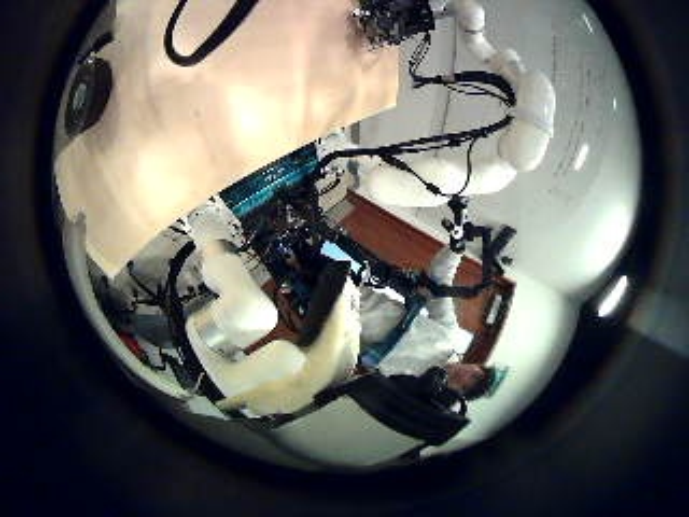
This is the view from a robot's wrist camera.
3D distance between the spot at pixel column 373, row 300 and the spot at pixel column 216, row 72: 95.4 cm.
measured depth of the spot at pixel column 369, row 158: 46.1 cm.
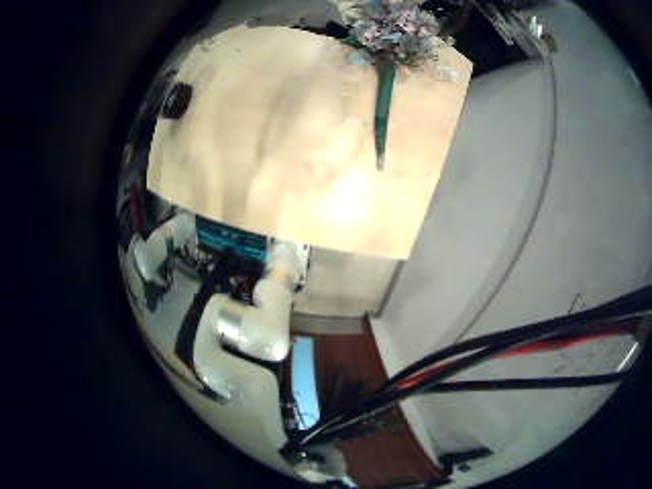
3D distance between the spot at pixel column 300, row 343 and the spot at pixel column 518, row 190: 193.6 cm.
measured depth of the spot at pixel column 414, row 249: 125.4 cm.
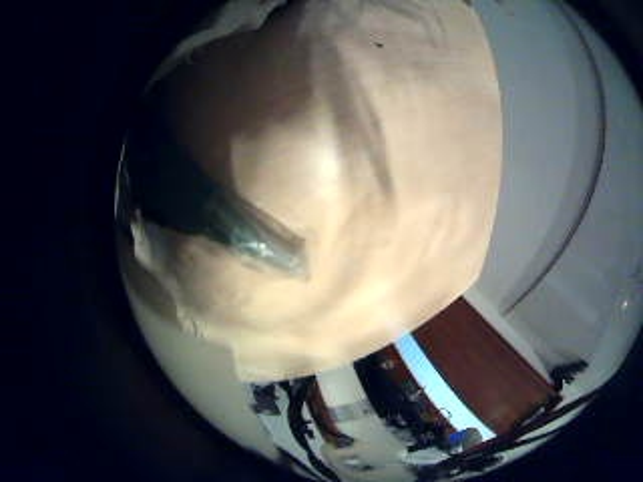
3D distance between the spot at pixel column 435, row 147 and the spot at pixel column 426, row 207: 3.8 cm.
measured depth of the spot at pixel column 435, row 272: 14.3 cm.
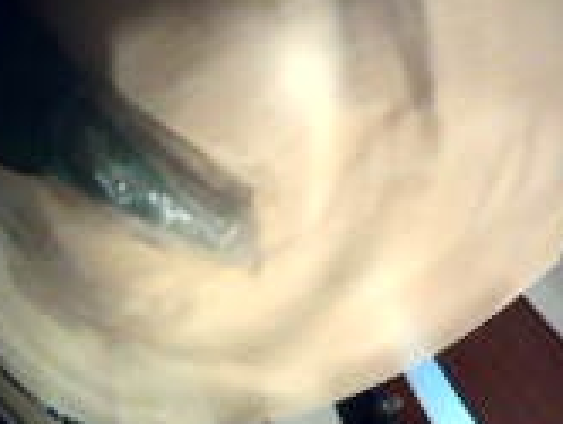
3D distance between the spot at pixel column 483, row 123 and the spot at pixel column 211, row 344: 13.9 cm.
measured depth of the spot at pixel column 469, row 313: 16.0 cm.
